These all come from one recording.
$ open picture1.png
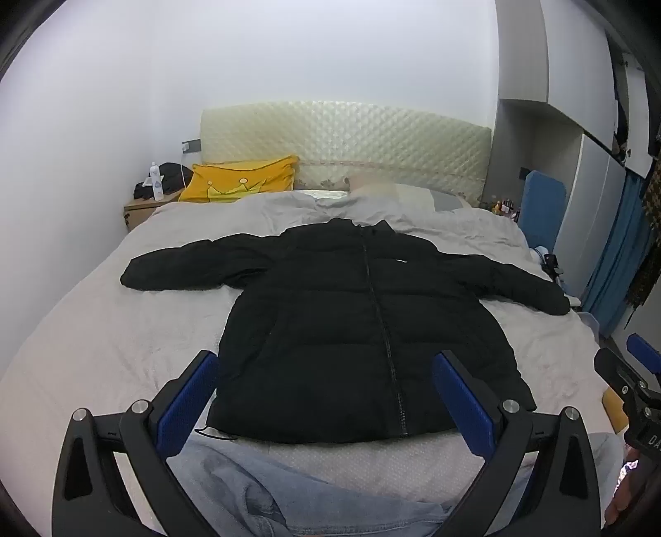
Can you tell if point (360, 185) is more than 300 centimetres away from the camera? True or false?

false

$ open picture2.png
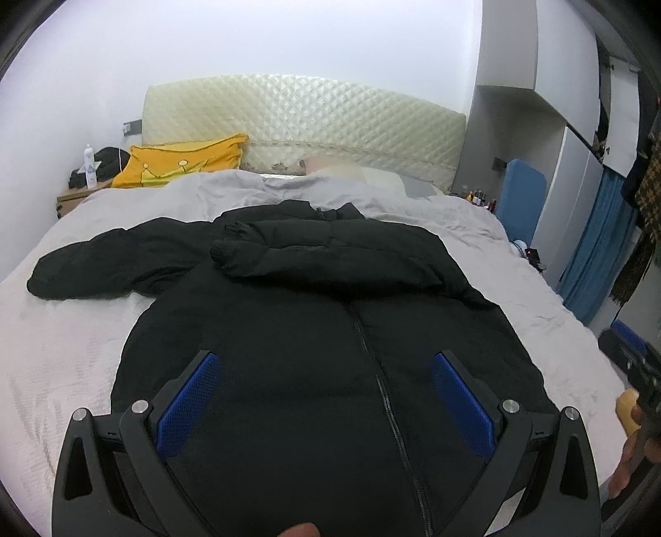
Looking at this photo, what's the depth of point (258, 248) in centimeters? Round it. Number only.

36

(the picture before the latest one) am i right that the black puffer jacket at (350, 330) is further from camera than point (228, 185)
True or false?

false

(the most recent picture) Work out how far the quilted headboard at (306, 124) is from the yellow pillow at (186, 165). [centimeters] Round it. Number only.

59

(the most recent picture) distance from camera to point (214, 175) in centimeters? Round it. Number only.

69

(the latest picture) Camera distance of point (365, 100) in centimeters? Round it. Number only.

102

